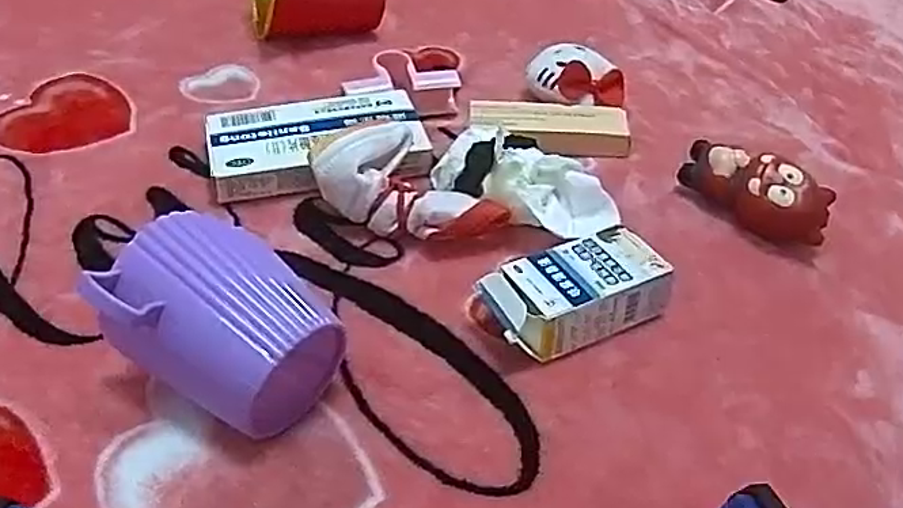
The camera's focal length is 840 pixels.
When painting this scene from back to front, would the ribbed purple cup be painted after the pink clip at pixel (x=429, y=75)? Yes
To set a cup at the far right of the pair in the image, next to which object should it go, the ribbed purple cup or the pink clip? The pink clip
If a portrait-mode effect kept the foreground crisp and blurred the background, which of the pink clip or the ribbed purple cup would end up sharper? The ribbed purple cup
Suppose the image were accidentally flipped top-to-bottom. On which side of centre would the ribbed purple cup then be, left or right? Left
